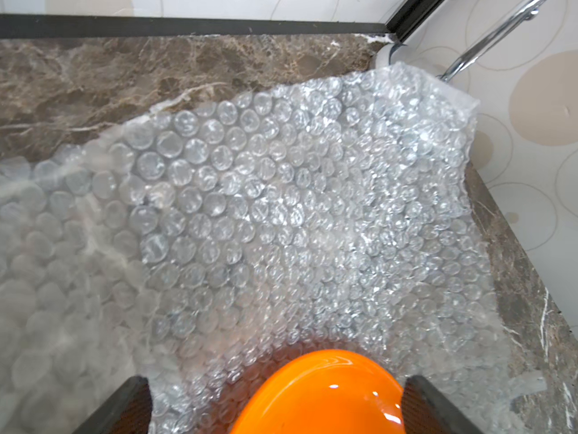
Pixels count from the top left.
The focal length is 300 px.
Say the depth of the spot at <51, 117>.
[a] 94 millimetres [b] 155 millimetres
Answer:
[b] 155 millimetres
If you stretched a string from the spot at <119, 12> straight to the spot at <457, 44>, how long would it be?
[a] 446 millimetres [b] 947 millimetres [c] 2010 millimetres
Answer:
[a] 446 millimetres
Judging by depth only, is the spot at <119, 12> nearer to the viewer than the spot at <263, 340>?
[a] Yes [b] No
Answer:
[b] No
